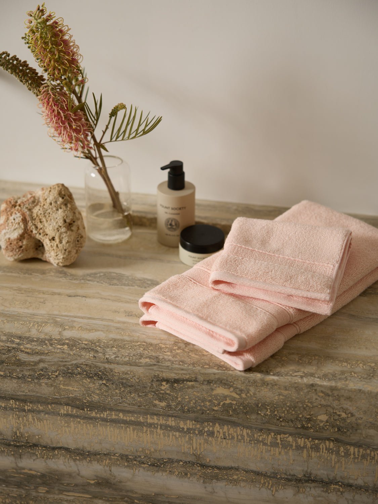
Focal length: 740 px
depth of the folded pink towel at (283, 262) - 1.23 metres
the small jar with black lid camera depth - 1.36 metres
the clear glass vase at (108, 201) z-depth - 1.46 metres
depth difference (the beige pump bottle at (174, 205) farther than the surface at (226, 301)) - 0.18 metres
the surface at (213, 6) z-depth - 1.34 metres
